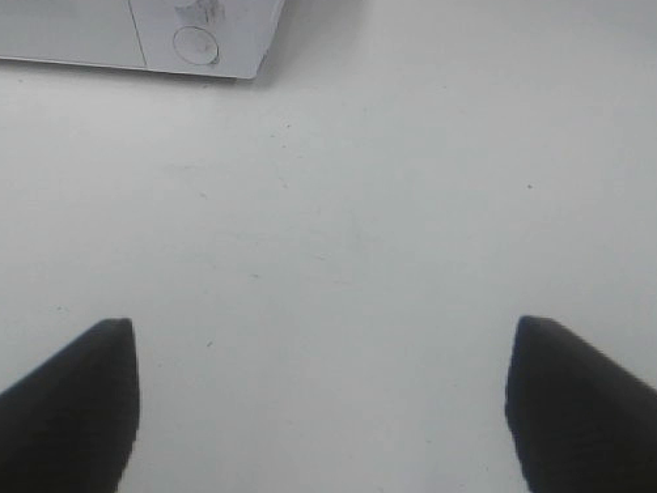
The distance between the lens and the surface at (641, 323) is 16.0 inches.
The distance between the lens and the surface at (278, 114) is 20.6 inches.
The distance between the lens and the surface at (333, 160) is 19.4 inches.
